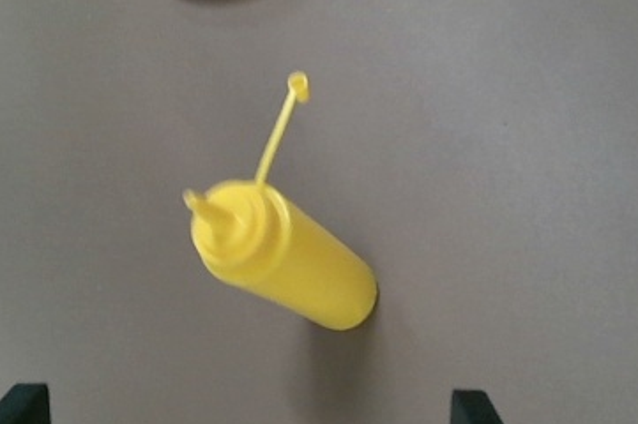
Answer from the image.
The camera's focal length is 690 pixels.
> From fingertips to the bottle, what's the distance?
13.3 cm
